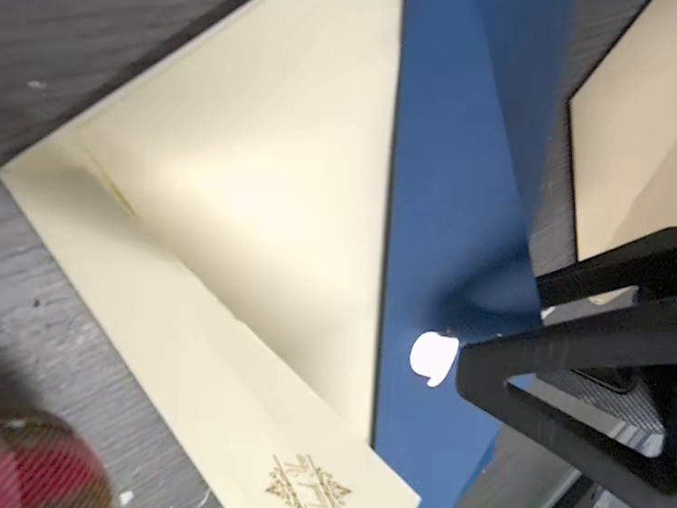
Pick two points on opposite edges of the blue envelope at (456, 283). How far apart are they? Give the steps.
Actual size ~ 5.1 cm
Edge pixels: (384, 278), (535, 289)
Size in the image = sqrt((535 - 384)**2 + (289 - 278)**2) = 151 px
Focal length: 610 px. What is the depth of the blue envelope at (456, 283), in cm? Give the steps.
Distance = focal length * actual size / size in the image = 610 * 5.1 / 151 = 20.6 cm
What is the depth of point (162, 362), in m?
0.138
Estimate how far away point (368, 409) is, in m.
0.215
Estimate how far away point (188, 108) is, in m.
0.128
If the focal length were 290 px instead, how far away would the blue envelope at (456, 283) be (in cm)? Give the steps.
Distance = focal length * actual size / size in the image = 290 * 5.1 / 151 = 9.8 cm
